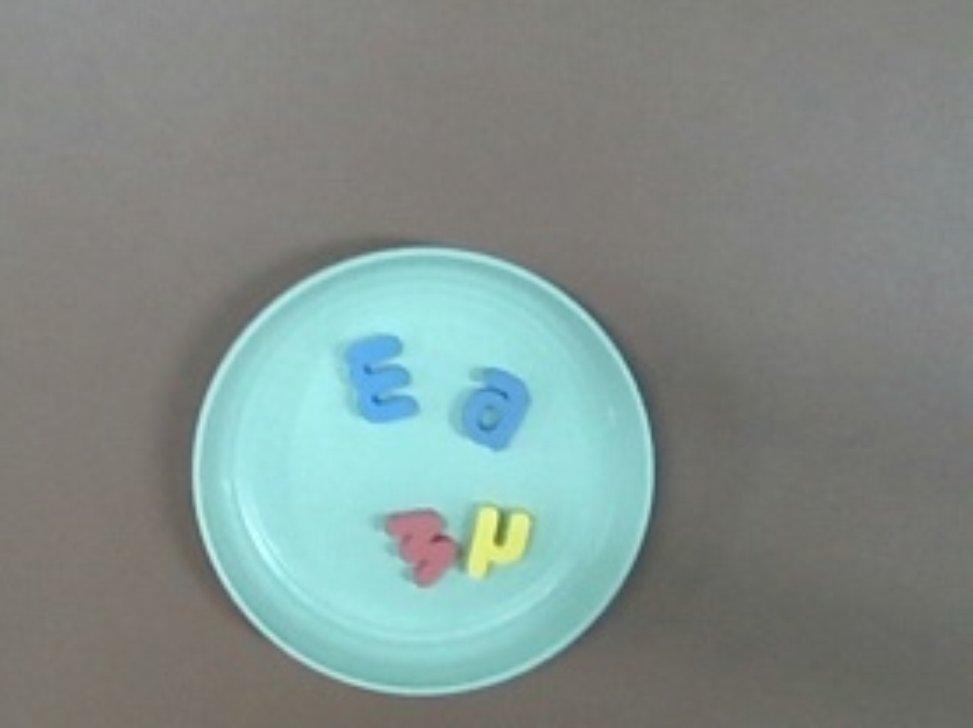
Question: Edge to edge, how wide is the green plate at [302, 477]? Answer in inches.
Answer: ~7.9 in

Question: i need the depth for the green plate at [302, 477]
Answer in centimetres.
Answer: ~61.3 cm

